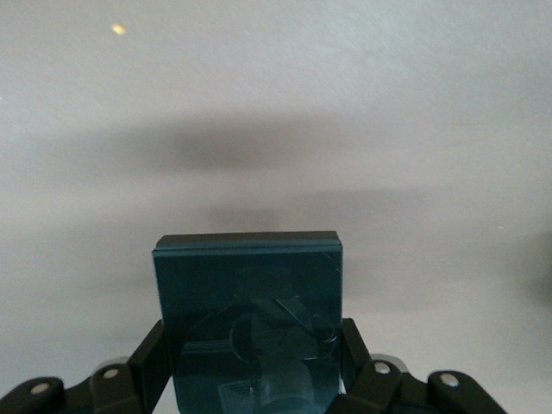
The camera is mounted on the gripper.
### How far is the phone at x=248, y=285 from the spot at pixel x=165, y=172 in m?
Somewhere around 0.102 metres.

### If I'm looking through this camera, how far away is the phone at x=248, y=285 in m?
Estimated at 0.130 metres.

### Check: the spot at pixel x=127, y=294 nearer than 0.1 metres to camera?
No.

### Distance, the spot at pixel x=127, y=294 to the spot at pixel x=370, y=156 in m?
About 0.183 metres apart.

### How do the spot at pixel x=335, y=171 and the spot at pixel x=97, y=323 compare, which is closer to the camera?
The spot at pixel x=335, y=171 is nearer.

